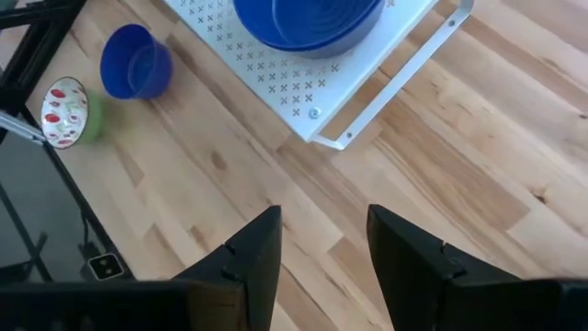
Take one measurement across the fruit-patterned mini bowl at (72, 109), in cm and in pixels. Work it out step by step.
Actual span: about 11.8 cm
Opposite edges: (71, 77), (71, 145)
Span in pixels = 145 - 77 = 68 px
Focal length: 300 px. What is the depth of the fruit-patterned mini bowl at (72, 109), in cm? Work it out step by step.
Distance from the camera = focal length * actual span / span in pixels = 300 * 11.8 / 68 = 52.1 cm
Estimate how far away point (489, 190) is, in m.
0.317
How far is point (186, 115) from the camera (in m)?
0.471
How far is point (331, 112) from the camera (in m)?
0.243
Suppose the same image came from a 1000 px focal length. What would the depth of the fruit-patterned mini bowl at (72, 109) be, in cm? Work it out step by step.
Distance from the camera = focal length * actual span / span in pixels = 1000 * 11.8 / 68 = 173.5 cm
